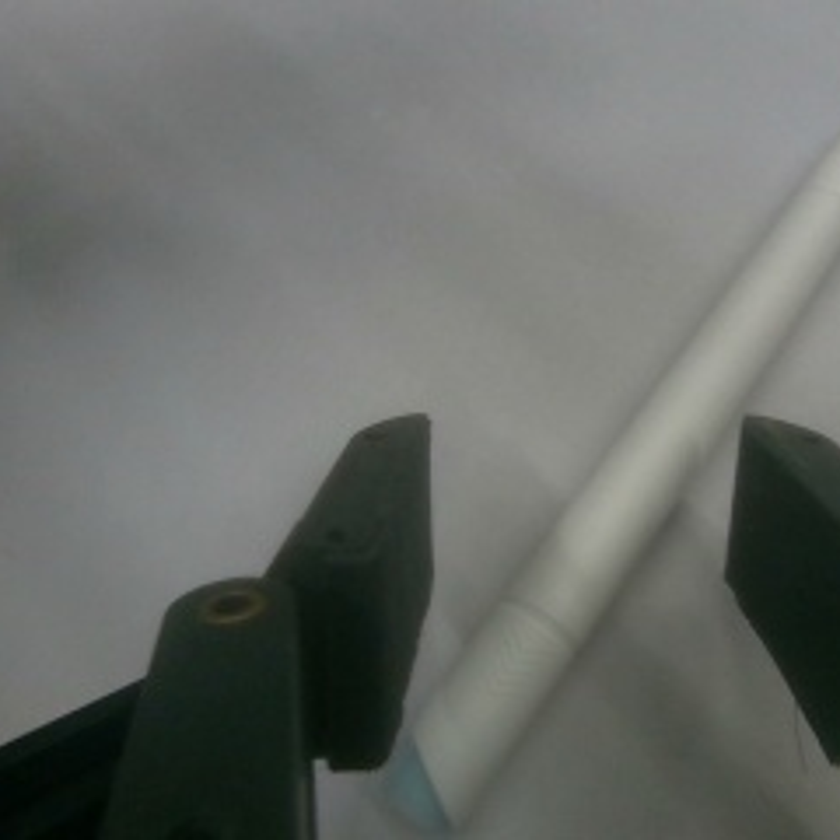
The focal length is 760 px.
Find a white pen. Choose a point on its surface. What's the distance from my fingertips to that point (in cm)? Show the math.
Where the fingertips would meet: at (573, 464), depth ≈ 11.2 cm
White pen: at (481, 708), depth ≈ 9.6 cm
Ahead = object depth - fingertip depth = 9.6 - 11.2 = -1.6 cm
Right of the fingertips ≈ -1.3 cm
Down from the fingertips ≈ 3.0 cm
Total distance = √(ahead² + right² + down²) = √((-1.6)² + (-1.3)² + 3.0²) = 3.6 cm
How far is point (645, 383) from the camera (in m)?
0.130
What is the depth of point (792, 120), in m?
0.159
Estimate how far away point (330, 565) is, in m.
0.067
